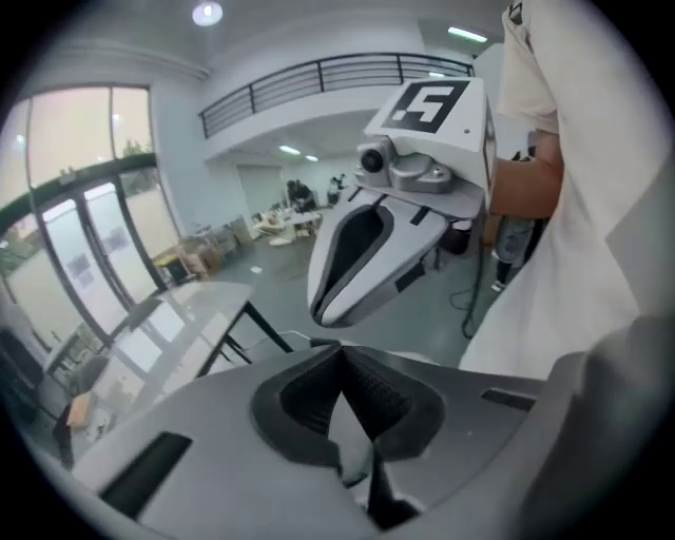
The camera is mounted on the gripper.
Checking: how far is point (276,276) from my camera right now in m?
2.32 m
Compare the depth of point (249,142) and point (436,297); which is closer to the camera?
point (436,297)
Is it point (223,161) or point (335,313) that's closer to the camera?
point (335,313)
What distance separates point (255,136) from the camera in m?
2.63 m
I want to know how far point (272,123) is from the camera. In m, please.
2.45 m
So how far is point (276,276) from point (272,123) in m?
3.11 m
